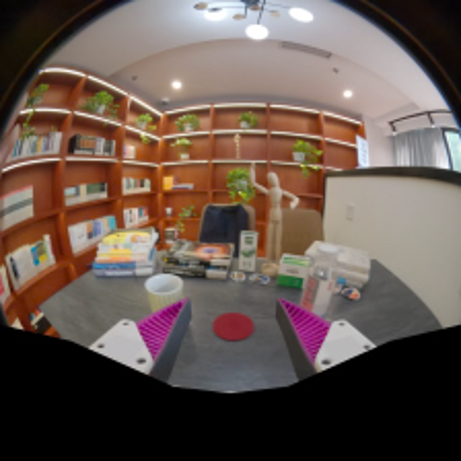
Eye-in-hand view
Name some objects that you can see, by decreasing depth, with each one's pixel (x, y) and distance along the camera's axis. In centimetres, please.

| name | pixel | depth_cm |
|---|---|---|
| green potted plant | [186, 213] | 265.1 |
| wooden bookshelf | [165, 163] | 247.0 |
| green potted plant | [239, 188] | 235.9 |
| green potted plant | [182, 143] | 233.0 |
| green potted plant | [190, 122] | 222.2 |
| green potted plant | [247, 120] | 216.9 |
| green potted plant | [303, 151] | 211.1 |
| green potted plant | [143, 120] | 188.0 |
| chair | [219, 223] | 119.3 |
| chair | [299, 227] | 116.0 |
| green and white box | [247, 250] | 58.0 |
| wooden mannequin figure | [274, 229] | 56.4 |
| green and white box | [293, 272] | 48.4 |
| white cup | [163, 291] | 37.0 |
| red round coaster | [229, 326] | 34.4 |

